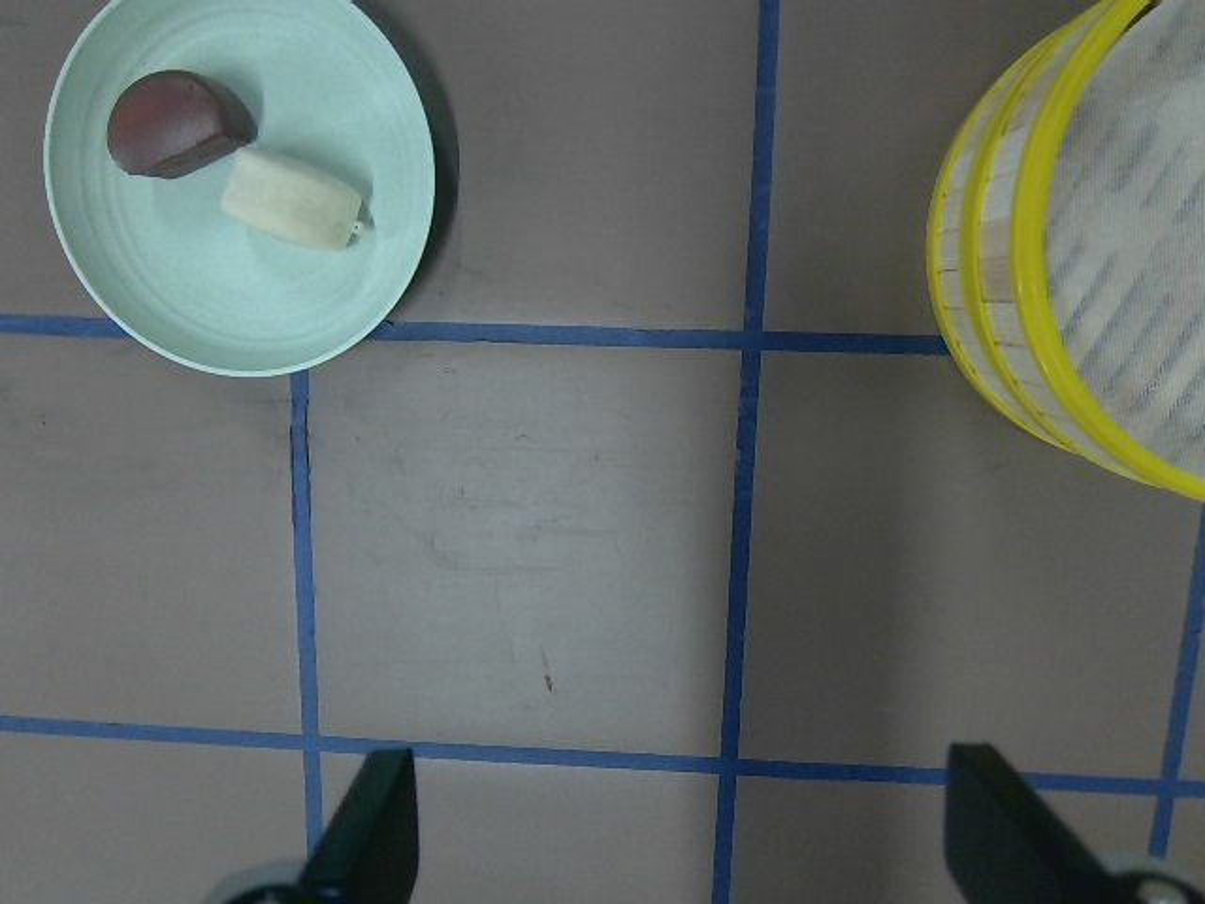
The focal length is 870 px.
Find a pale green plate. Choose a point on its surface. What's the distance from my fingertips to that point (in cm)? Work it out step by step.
Where the fingertips would meet: at (674, 767), depth ≈ 16.0 cm
Pale green plate: at (219, 296), depth ≈ 46.3 cm
Ahead = object depth - fingertip depth = 46.3 - 16.0 = 30.3 cm
Right of the fingertips ≈ -22.0 cm
Down from the fingertips ≈ -14.0 cm
Distance = √(ahead² + right² + down²) = √(30.3² + (-22.0)² + (-14.0)²) = 40.0 cm
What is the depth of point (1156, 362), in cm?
35.6
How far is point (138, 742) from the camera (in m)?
0.516
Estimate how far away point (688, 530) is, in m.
0.471
